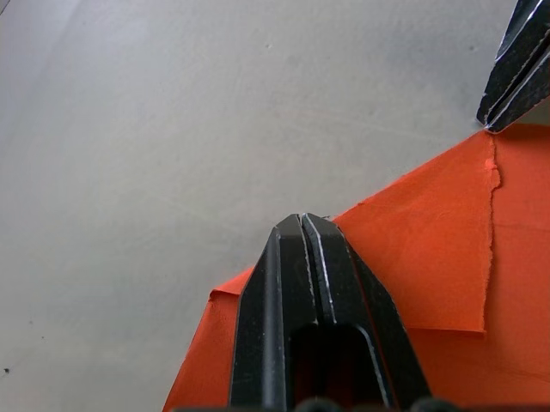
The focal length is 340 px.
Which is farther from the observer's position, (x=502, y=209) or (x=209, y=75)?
(x=209, y=75)

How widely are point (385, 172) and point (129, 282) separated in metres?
0.093

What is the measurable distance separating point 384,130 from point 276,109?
4.1 centimetres

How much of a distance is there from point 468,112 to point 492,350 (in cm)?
6.8

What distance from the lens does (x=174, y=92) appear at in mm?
145

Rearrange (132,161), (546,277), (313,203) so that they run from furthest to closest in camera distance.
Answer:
(132,161)
(313,203)
(546,277)

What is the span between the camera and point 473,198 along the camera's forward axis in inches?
3.66

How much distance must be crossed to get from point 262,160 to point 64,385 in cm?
10.0

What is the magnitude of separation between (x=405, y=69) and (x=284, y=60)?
0.046 m

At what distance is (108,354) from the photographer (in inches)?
4.30

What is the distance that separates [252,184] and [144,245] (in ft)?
0.145

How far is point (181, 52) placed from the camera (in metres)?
0.153

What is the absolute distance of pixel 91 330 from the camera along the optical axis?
0.115m

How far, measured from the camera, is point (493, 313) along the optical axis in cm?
7.8

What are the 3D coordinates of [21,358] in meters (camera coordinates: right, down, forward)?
(-0.091, 0.055, 0.120)

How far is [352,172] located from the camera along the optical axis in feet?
0.352

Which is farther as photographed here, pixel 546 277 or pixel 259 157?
pixel 259 157

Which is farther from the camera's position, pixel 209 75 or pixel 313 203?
pixel 209 75

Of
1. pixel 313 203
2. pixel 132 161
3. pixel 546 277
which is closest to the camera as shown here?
pixel 546 277

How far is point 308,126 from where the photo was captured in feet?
0.392

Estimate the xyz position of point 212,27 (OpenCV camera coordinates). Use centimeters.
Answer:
(-2.8, -8.1, 15.4)

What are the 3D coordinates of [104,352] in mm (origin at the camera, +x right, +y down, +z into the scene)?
(-56, 49, 110)

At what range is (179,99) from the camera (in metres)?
0.142
